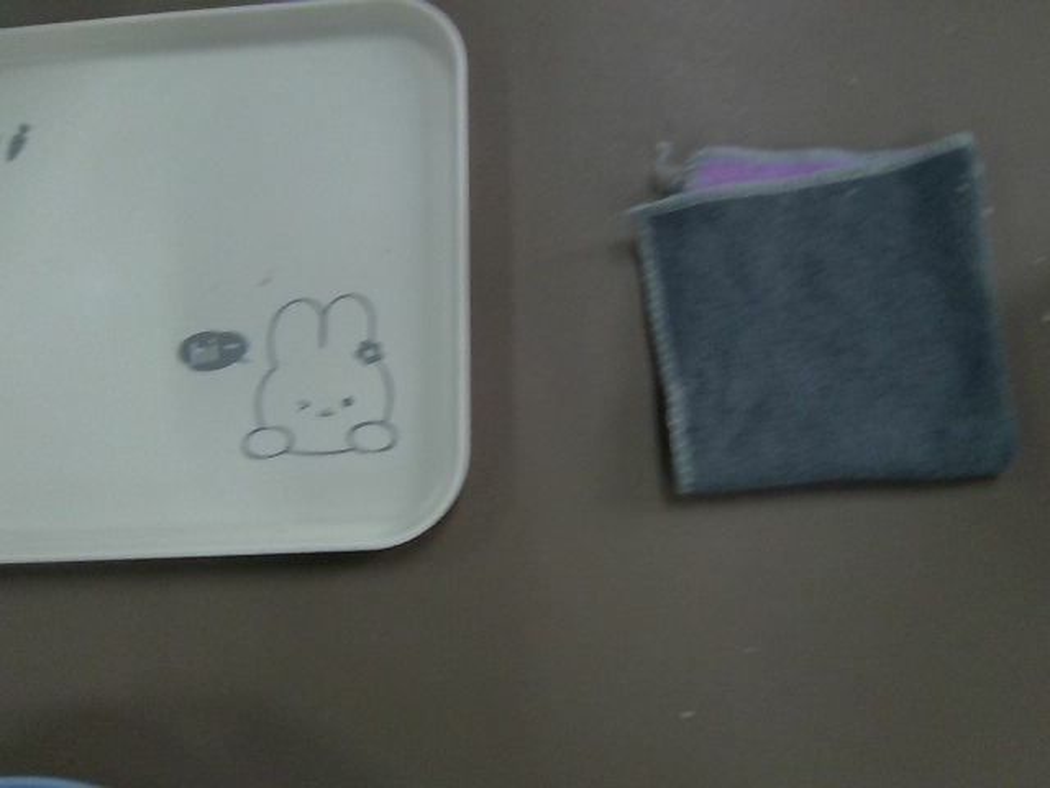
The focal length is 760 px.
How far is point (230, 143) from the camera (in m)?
0.32
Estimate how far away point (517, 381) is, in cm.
29.1
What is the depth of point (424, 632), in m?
0.28
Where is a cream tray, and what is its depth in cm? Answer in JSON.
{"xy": [232, 281], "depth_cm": 30.5}
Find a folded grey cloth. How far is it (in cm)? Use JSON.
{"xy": [829, 327], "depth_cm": 27.5}
